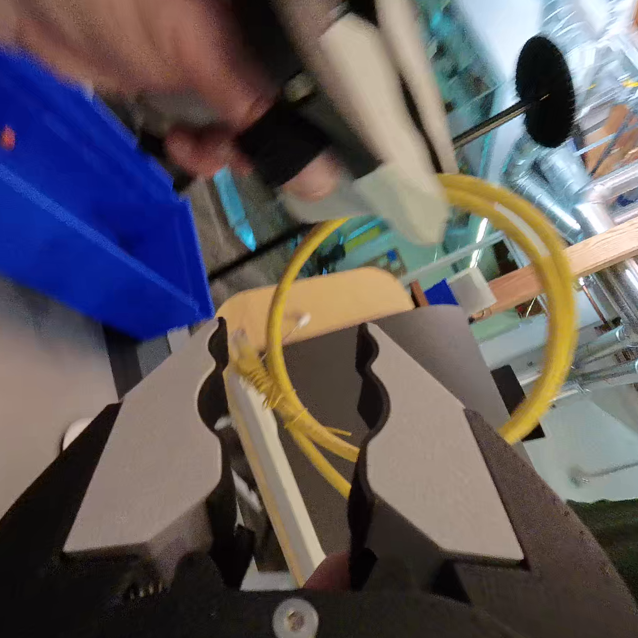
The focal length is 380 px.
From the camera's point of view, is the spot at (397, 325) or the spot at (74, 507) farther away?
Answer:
the spot at (397, 325)
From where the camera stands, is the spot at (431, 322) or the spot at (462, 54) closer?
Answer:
the spot at (431, 322)
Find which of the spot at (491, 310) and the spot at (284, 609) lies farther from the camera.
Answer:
the spot at (491, 310)
